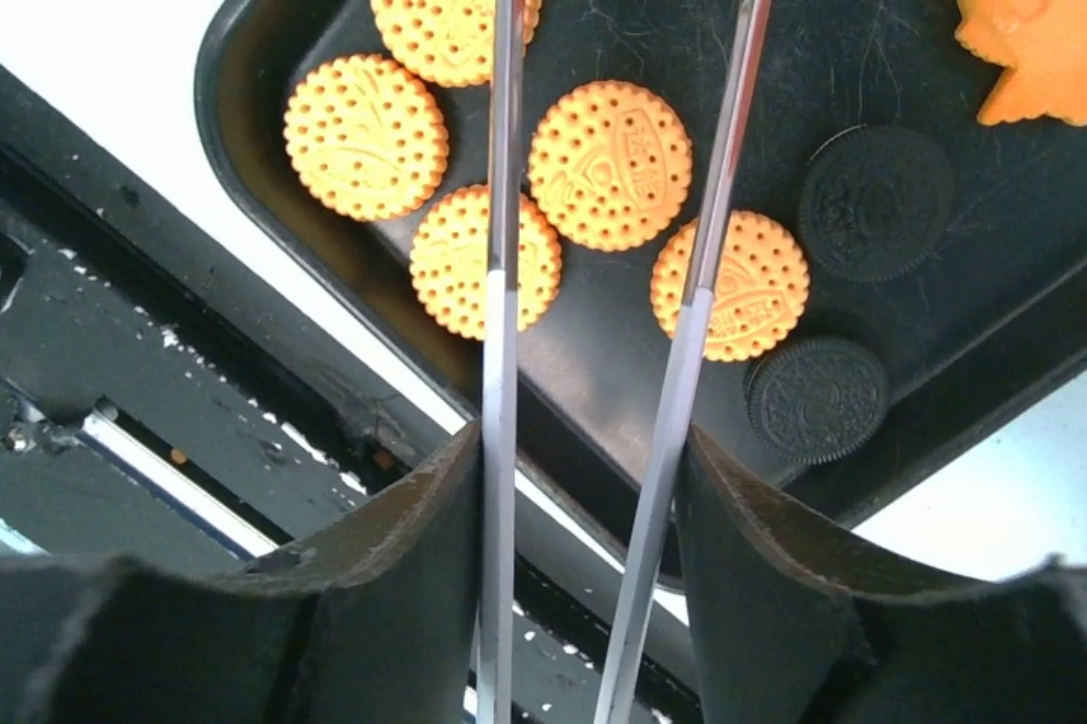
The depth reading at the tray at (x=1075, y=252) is 201 millimetres.
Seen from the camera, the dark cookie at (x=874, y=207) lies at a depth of 189 millimetres.
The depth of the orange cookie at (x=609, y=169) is 192 millimetres.
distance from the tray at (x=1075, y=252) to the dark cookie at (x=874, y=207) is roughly 70 millimetres
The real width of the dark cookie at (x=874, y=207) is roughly 43 millimetres.
